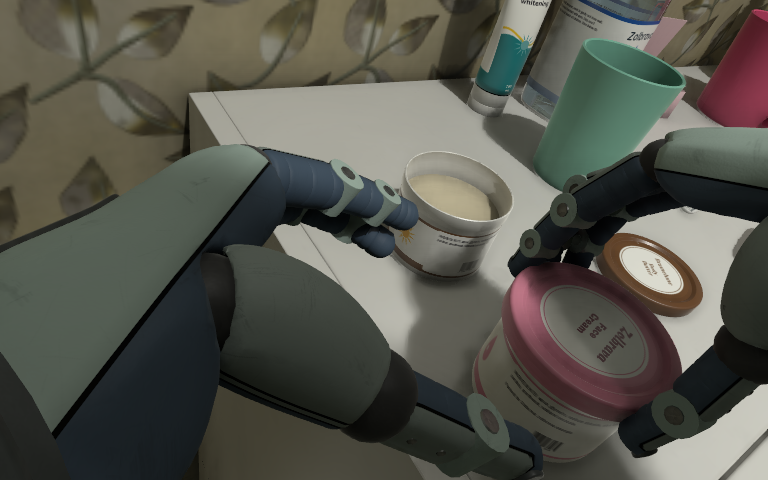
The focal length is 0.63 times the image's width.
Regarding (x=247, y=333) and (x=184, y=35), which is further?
(x=184, y=35)

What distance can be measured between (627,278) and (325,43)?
0.29 meters

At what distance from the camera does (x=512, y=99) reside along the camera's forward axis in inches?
19.91

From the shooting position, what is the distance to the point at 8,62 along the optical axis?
0.30 m

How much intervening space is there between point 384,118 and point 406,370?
33.7 centimetres

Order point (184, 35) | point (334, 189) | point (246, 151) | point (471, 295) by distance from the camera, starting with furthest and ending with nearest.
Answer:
point (184, 35)
point (471, 295)
point (334, 189)
point (246, 151)

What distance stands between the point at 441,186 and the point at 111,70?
0.774 feet

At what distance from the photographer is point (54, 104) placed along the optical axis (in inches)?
12.85

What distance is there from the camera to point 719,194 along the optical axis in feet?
0.46

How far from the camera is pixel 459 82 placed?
1.657 ft

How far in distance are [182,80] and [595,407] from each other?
34.2 cm

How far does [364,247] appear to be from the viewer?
0.602ft

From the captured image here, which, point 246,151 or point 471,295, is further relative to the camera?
point 471,295

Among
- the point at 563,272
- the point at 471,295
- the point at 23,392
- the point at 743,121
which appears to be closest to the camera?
the point at 23,392

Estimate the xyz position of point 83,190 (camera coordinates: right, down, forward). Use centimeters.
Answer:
(-23.2, -3.8, 37.8)

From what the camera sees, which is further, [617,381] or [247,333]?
[617,381]

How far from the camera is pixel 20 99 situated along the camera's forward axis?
314 millimetres

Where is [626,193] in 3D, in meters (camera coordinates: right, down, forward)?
(0.084, -0.016, 0.169)

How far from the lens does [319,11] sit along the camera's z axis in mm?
382

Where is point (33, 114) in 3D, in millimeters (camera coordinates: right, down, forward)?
(-231, -83, 324)

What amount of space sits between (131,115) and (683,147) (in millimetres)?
352

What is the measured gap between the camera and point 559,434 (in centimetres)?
18.6

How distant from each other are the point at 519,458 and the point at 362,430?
1.74 inches
